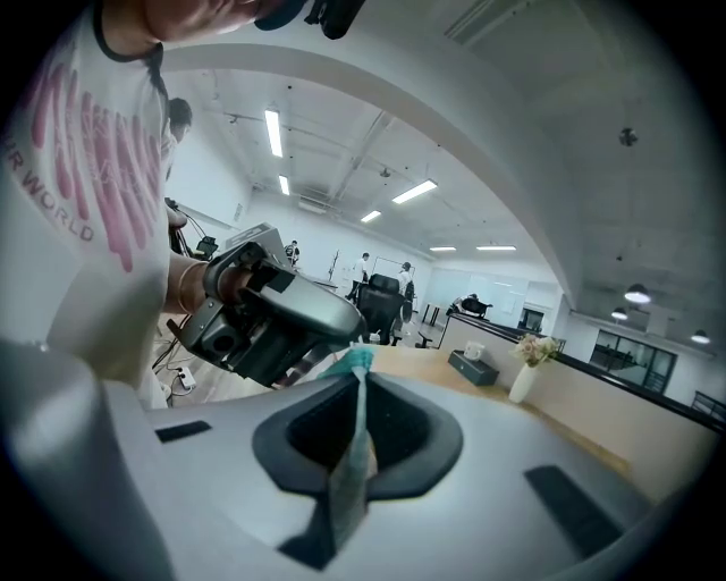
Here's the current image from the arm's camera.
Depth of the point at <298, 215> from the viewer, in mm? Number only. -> 4731
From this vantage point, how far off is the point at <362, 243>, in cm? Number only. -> 516.9
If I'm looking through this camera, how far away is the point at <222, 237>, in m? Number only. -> 3.583
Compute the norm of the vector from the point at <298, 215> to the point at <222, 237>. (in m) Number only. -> 2.218
